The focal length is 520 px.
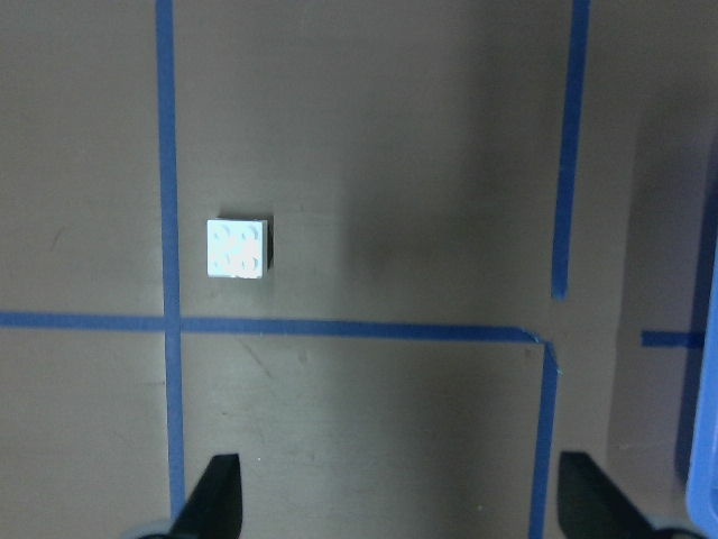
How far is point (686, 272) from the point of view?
0.30m

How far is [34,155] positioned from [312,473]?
0.25 m

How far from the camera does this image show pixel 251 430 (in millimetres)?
316

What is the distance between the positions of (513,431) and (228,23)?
289mm

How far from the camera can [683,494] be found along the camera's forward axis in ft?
1.07

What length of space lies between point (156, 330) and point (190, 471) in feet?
0.30

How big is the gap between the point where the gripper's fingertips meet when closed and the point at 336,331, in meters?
0.15

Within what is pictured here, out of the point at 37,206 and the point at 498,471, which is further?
the point at 498,471

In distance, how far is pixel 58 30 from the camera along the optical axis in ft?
0.93

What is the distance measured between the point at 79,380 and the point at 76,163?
12.9 centimetres

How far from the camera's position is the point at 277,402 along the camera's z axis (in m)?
0.31

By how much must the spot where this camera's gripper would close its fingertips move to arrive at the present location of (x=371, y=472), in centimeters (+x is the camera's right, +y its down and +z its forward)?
(-0.7, 6.7, 16.1)

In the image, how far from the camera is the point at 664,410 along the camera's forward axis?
31.6 cm

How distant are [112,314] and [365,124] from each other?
0.607 feet

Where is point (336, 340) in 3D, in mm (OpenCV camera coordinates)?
(-17, 43, 310)

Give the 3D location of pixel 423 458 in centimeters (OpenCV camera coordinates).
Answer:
(3.7, 11.8, 32.1)

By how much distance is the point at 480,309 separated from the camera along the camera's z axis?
305mm

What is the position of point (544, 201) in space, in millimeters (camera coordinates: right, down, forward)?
(104, -38, 298)

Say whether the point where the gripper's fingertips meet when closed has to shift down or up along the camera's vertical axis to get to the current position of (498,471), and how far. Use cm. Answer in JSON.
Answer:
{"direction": "down", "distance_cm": 6.8}

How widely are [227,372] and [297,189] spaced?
117mm

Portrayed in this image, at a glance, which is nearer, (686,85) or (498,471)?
(686,85)

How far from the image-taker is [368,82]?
285mm

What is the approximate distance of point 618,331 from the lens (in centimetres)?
30.8

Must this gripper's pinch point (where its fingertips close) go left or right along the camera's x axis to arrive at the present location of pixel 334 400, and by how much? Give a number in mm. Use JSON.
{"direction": "left", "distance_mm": 29}

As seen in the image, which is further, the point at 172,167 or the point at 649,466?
the point at 649,466
